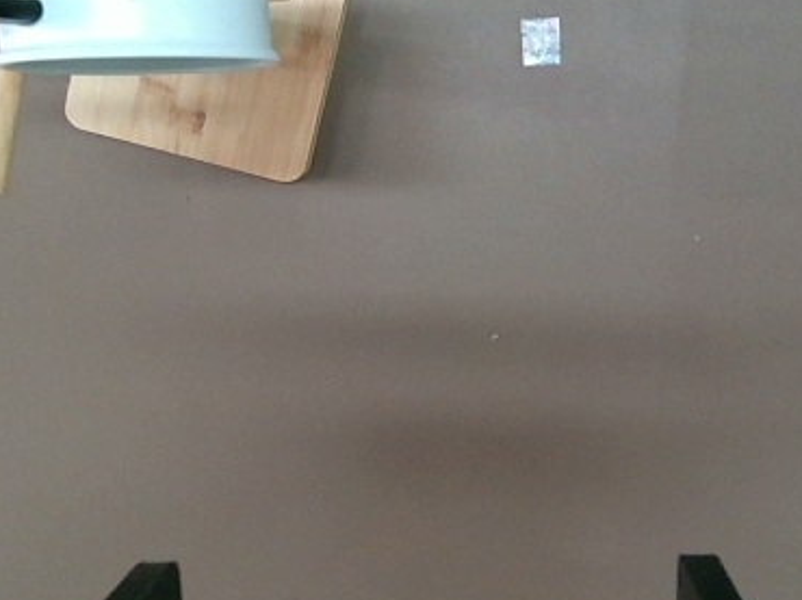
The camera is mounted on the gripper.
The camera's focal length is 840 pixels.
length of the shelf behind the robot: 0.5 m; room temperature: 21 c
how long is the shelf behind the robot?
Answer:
0.5 m
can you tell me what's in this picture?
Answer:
it's a view of a plain brownish-grey surface with a pale blue round object and a wooden board at the top left, a small shiny silvery square near the top, and two dark gripper tips at the bottom edge.
I need the approach-axis distance from the fingertips to the small pale scrap at (540, 42). Use inches. Roughly is fine.
Answer:
Roughly 15 inches
For the fingers to point straight at the small pale scrap at (540, 42), how much horizontal and vertical travel is needed in inches? Roughly is fine.
Answer:
Right: 2 inches, up: 7 inches
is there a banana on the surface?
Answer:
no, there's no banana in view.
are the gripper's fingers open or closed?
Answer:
they're open, with a wide gap between them.
